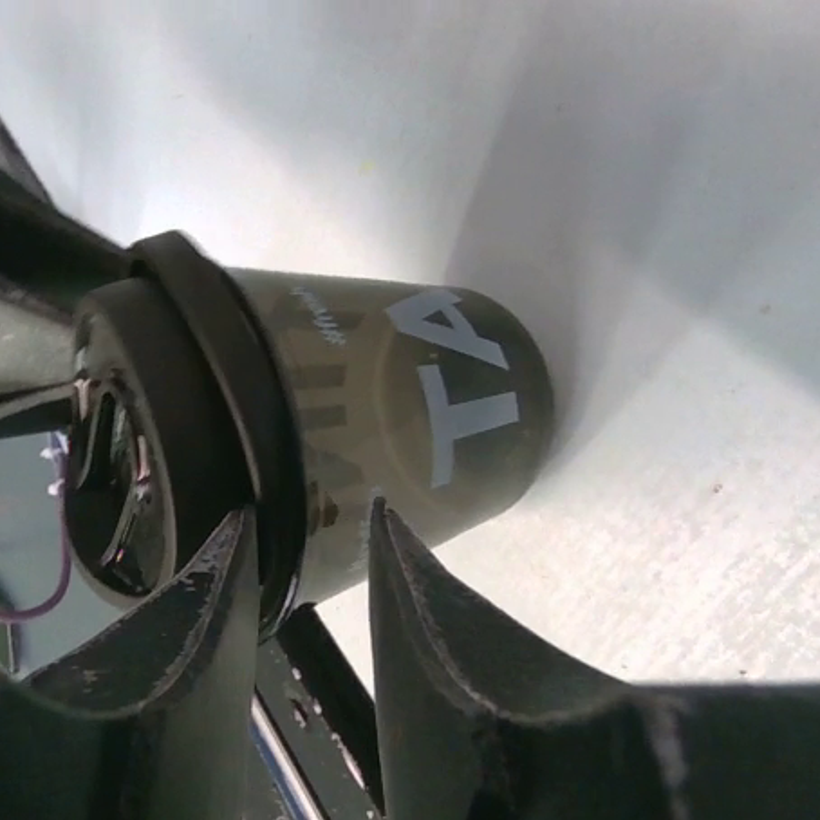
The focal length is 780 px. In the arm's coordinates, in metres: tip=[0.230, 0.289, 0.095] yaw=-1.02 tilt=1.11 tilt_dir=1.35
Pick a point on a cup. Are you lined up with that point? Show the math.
Cup: at (419, 407)
Where the gripper would land, going straight down: (316, 522)
Offset right in the picture ≈ -0.007 m, after correcting for the viewing angle (in raw pixels, the point is right of the landing spot)
Offset up in the picture ≈ 0.018 m
Picture right, in the arm's axes = (cos(yaw), sin(yaw)) = (cos(-1.02), sin(-1.02)) = (0.523, -0.852)
Picture up, in the arm's axes = (-sin(yaw), cos(yaw)) = (0.852, 0.523)
Move = offset right × picture right + offset up × picture up = -0.007 × (0.523, -0.852) + 0.018 × (0.852, 0.523) = (0.012, 0.015) m
Target = tip + move = (0.230, 0.289) + (0.012, 0.015) = (0.242, 0.304) m
Length of the move = √(0.012² + 0.015²) = 0.019 m
Lined up (within 0.02 m)? 0.019 < 0.02, so yes
